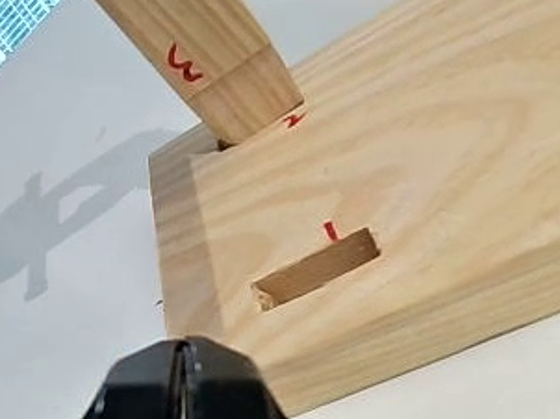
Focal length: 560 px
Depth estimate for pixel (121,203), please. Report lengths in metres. Its depth is about 0.288 metres.
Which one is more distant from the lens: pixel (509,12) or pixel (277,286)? Pixel (509,12), by depth.
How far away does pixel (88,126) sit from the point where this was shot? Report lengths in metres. The camera is 0.371 metres from pixel (88,126).
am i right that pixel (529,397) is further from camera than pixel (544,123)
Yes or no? No.
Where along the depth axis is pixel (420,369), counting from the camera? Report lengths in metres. Approximately 0.156 metres.
